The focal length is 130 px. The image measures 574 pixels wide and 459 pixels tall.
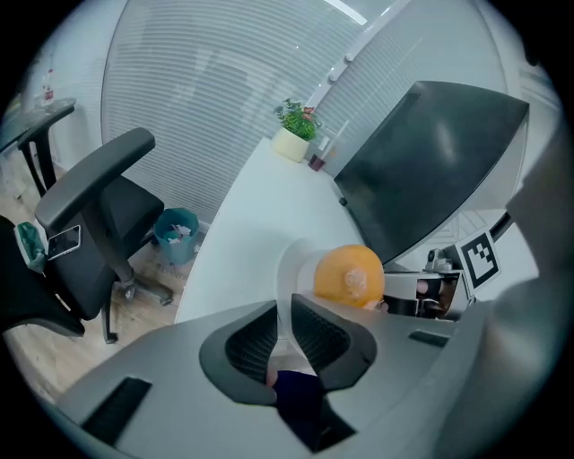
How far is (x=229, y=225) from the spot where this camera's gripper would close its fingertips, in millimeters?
96

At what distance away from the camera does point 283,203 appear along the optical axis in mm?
227

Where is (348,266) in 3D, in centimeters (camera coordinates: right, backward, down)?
(5.4, -11.1, 3.3)

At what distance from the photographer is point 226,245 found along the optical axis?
123 millimetres

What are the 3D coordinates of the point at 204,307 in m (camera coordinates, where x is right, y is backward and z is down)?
(-0.060, -0.080, 0.056)

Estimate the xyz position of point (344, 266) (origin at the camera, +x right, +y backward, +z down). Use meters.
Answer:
(0.051, -0.112, 0.033)

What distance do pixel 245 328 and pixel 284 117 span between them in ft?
1.601

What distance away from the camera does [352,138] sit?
1.620 ft

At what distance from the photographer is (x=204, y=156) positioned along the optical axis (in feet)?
1.702

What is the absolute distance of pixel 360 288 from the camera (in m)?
0.104

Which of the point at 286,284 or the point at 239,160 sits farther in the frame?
the point at 239,160

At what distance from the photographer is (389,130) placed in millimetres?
268

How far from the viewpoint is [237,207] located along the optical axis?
162 millimetres

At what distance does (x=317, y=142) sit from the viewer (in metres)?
0.456

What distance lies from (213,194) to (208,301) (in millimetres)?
714

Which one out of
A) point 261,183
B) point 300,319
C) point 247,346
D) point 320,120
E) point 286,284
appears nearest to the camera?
point 247,346

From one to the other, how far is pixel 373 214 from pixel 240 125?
0.567m

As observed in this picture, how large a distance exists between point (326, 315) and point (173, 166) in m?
0.828

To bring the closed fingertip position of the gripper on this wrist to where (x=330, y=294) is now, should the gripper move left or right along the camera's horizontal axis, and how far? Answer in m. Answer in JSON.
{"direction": "right", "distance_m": 0.031}

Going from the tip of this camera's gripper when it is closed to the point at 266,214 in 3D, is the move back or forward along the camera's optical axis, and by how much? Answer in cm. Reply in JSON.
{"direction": "forward", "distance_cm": 7.4}

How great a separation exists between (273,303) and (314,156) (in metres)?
0.517

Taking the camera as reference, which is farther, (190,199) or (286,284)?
(190,199)

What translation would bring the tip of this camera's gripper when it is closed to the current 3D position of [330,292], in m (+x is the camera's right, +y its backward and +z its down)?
(0.031, -0.001, 0.003)

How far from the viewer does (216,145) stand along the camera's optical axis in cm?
49.4

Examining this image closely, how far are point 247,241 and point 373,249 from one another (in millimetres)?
243

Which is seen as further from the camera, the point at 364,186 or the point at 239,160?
the point at 239,160

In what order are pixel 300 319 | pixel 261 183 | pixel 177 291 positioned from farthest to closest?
pixel 177 291
pixel 261 183
pixel 300 319
